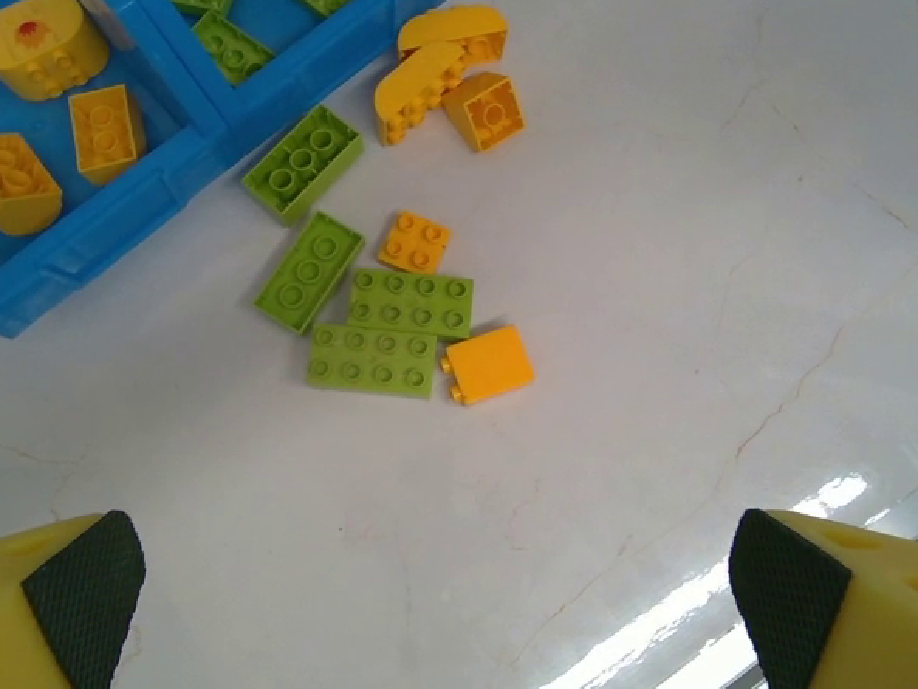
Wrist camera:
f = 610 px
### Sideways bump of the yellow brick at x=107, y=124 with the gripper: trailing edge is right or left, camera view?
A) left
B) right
B)

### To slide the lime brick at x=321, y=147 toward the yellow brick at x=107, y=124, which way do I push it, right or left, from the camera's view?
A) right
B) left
B)

